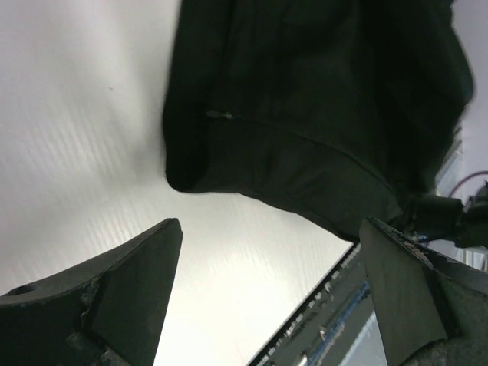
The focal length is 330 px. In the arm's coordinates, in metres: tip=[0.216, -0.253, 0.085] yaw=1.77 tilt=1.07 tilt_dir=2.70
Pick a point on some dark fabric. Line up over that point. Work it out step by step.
Dark fabric: pixel (320, 89)
Where the gripper would land: (177, 205)
Error right in the image ≈ 0.075 m
Error up in the image ≈ 0.072 m
Image right, in the arm's axes = (cos(yaw), sin(yaw)) = (cos(1.77), sin(1.77)) = (-0.198, 0.980)
Image up, in the arm's axes = (-sin(yaw), cos(yaw)) = (-0.980, -0.198)
Move = error right × image right + error up × image up = 0.075 × (-0.198, 0.980) + 0.072 × (-0.980, -0.198) = (-0.085, 0.059) m
Target = tip + move = (0.216, -0.253) + (-0.085, 0.059) = (0.131, -0.194) m
Distance to move = √((-0.085)² + 0.059²) = 0.103 m
Lined up before moving (within 0.02 m)? 0.103 ≥ 0.02, so no
